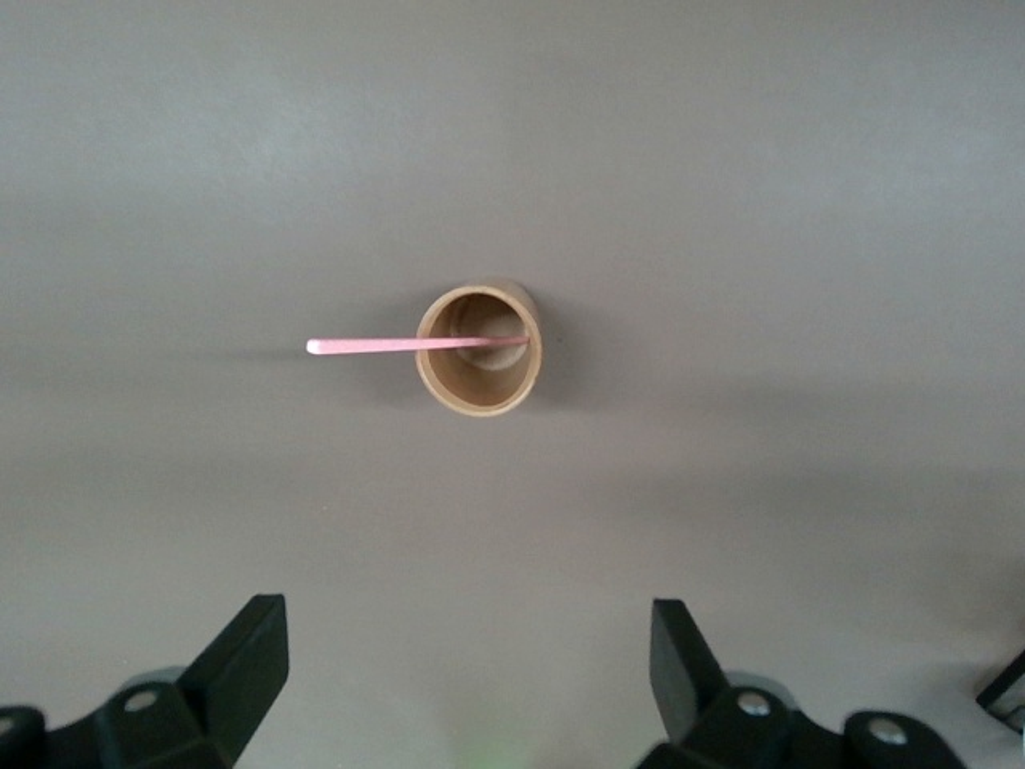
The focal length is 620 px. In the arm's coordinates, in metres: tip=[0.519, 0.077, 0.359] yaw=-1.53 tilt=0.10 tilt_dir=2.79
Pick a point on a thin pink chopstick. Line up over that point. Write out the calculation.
Thin pink chopstick: pixel (386, 345)
Where the gripper would land: (510, 403)
Gap right in the picture: about -0.070 m
Gap up in the picture: about 0.041 m
Picture right, in the arm's axes = (cos(yaw), sin(yaw)) = (cos(-1.53), sin(-1.53)) = (0.041, -0.999)
Picture up, in the arm's axes = (-sin(yaw), cos(yaw)) = (0.999, 0.041)
Move = gap right * picture right + gap up * picture up = -0.070 * (0.041, -0.999) + 0.041 * (0.999, 0.041) = (0.038, 0.072) m
Target = tip + move = (0.519, 0.077) + (0.038, 0.072) = (0.557, 0.149) m
Length of the move = sqrt(0.038^2 + 0.072^2) = 0.081 m
Lined up before moving (within 0.02 m)? 0.081 >= 0.02, so no
